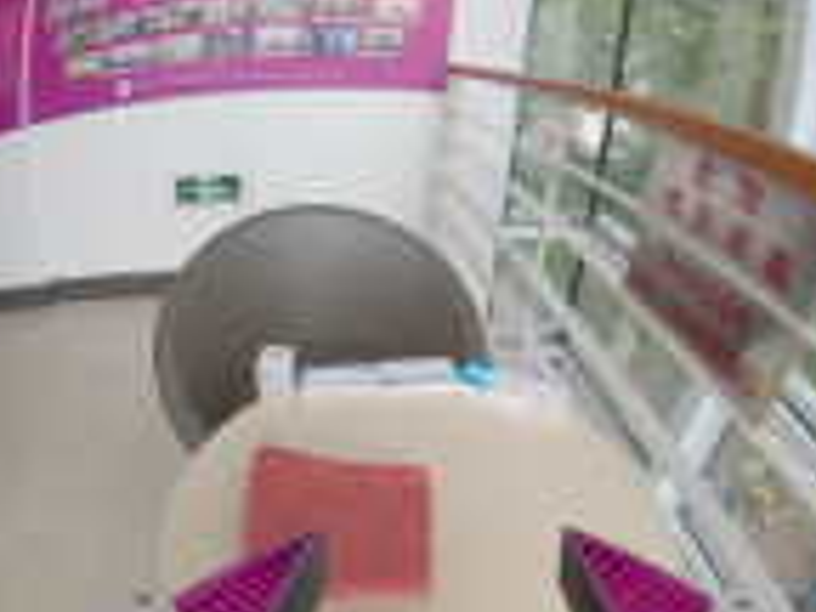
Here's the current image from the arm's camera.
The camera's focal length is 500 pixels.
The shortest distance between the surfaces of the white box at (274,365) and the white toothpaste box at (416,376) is 0.134 m.
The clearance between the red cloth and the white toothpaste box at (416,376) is 0.176 m.
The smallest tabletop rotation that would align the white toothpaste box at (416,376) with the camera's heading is 79 deg.
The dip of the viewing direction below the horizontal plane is 28 deg.
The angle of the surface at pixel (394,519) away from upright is 82 deg.
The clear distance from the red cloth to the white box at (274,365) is 0.131 m.
